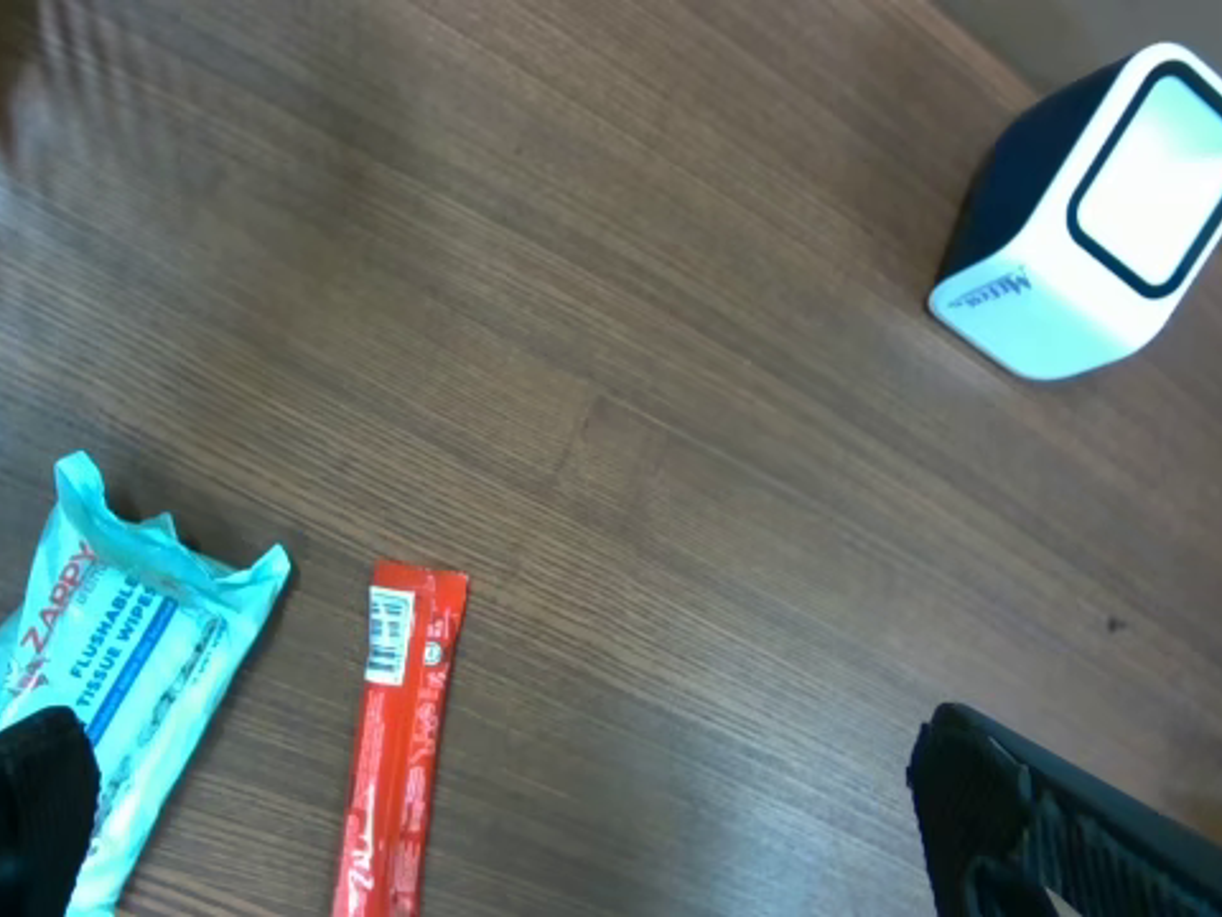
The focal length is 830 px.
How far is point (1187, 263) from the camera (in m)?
0.362
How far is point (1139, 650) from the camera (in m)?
0.429
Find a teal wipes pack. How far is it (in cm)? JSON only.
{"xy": [126, 640], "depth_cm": 24.1}
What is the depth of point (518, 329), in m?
0.329
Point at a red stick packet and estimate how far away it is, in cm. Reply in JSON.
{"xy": [418, 597], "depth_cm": 29.6}
